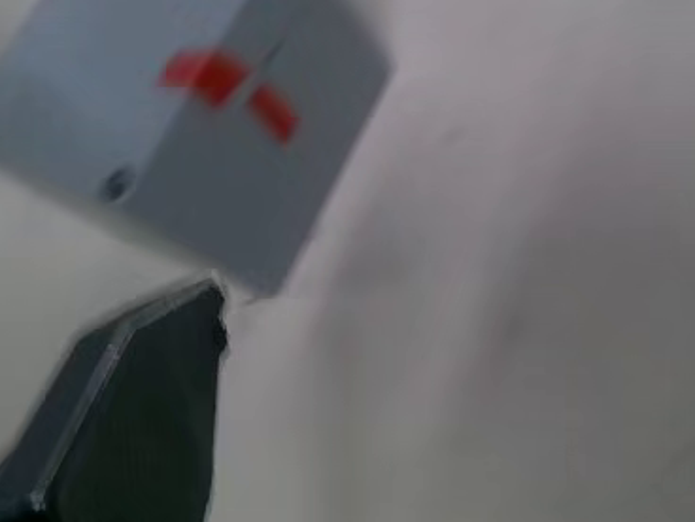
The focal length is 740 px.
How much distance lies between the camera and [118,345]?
0.263ft

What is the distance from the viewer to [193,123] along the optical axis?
0.488 feet

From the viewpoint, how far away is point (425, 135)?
18.5cm

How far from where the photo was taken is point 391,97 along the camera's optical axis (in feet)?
0.636

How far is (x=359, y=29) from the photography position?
17.7 centimetres

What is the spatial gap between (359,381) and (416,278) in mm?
26

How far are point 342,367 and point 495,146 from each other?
63mm

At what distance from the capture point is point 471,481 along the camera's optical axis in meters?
0.145

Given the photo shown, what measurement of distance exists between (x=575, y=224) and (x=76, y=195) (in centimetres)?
10.3

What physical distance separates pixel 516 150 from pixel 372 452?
2.98 inches

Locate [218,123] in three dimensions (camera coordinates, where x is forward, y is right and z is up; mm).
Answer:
(153, -26, 28)

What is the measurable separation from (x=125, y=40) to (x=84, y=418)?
11.2cm

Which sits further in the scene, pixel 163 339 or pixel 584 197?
pixel 584 197

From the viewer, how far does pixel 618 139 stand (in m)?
0.158

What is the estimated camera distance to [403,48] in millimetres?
196

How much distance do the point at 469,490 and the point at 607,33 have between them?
10.9 cm

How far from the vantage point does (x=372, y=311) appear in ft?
0.565

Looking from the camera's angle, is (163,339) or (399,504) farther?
(399,504)

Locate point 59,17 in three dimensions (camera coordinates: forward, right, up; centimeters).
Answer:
(17.6, -6.8, 5.8)

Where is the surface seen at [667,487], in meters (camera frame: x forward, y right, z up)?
(0.125, 0.055, -0.039)
